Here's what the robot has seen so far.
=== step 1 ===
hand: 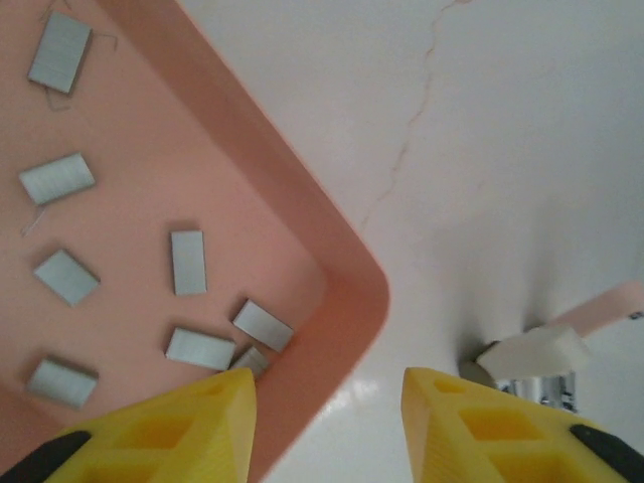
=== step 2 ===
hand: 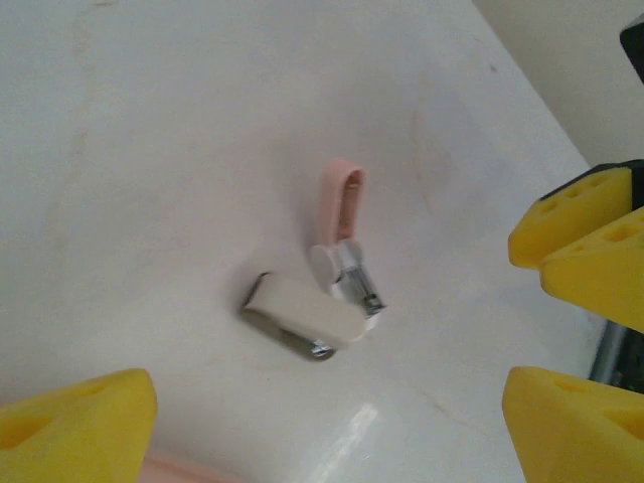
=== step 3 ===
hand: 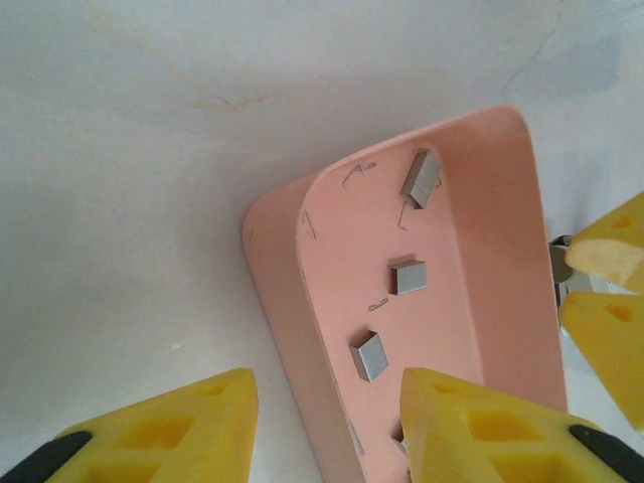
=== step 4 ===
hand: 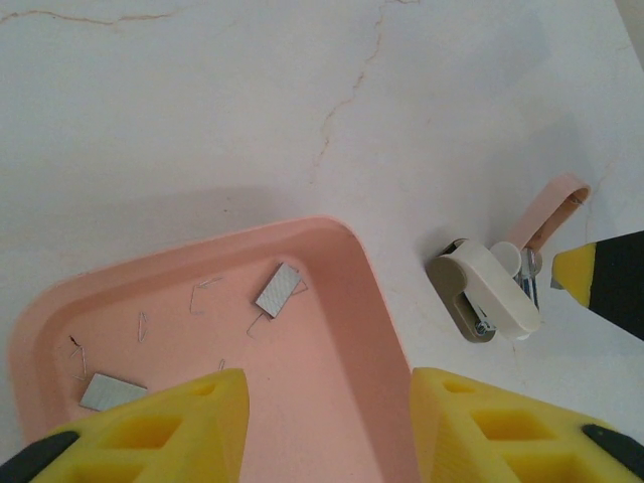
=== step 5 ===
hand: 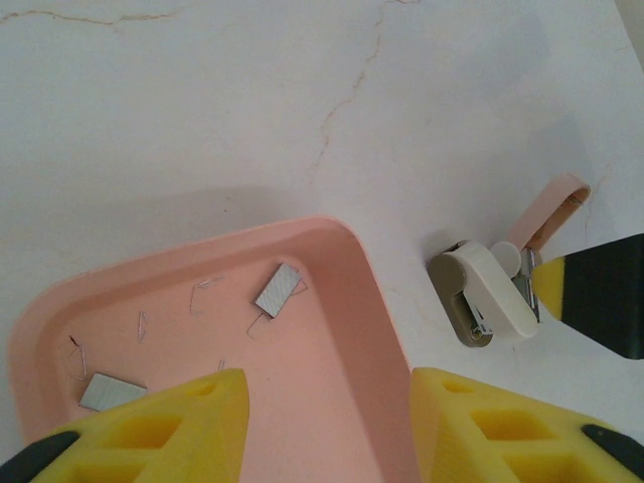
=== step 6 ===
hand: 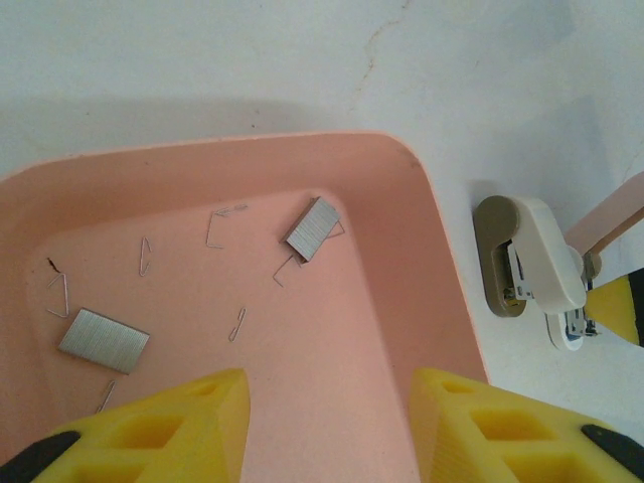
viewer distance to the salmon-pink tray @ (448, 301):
14.6 centimetres
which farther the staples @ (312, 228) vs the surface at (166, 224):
the staples @ (312, 228)
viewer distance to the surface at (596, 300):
22.0 centimetres
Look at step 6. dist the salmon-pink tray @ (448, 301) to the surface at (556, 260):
8.5 centimetres
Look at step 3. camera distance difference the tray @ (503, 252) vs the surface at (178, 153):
7.5 centimetres
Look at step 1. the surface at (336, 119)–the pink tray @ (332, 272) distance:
7.5 centimetres
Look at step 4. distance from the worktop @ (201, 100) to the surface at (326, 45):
10.2 centimetres
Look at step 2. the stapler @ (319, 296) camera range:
21.9 centimetres
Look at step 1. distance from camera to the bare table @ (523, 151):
25.6 centimetres
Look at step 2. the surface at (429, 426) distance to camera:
27.0 centimetres
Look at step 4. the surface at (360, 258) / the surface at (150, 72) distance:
13.9 centimetres
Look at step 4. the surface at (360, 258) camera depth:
17.9 centimetres
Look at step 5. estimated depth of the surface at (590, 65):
46.5 centimetres
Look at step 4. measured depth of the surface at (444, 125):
29.9 centimetres
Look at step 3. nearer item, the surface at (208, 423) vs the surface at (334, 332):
the surface at (208, 423)
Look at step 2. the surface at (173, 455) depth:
19.2 centimetres
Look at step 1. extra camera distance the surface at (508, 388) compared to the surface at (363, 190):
3.1 centimetres
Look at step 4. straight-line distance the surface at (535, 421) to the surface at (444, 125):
26.6 centimetres
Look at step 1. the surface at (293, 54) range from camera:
18.1 centimetres
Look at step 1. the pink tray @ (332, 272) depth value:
18.6 centimetres
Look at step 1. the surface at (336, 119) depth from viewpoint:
19.3 centimetres
